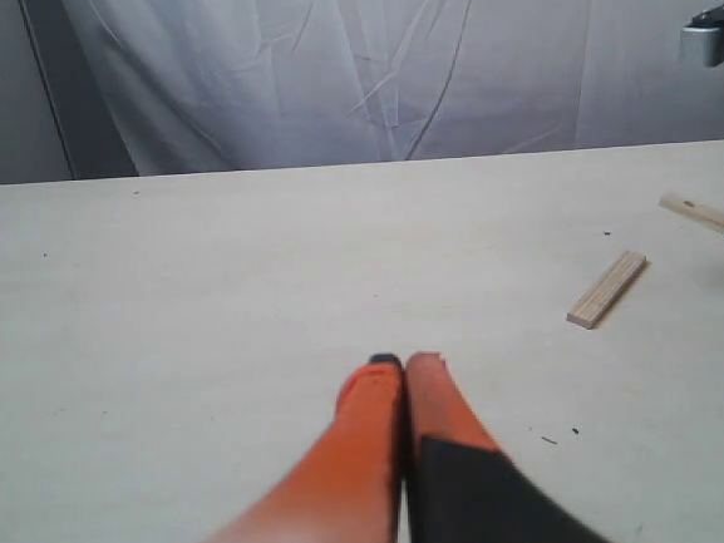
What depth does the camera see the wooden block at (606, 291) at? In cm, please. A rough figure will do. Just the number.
48
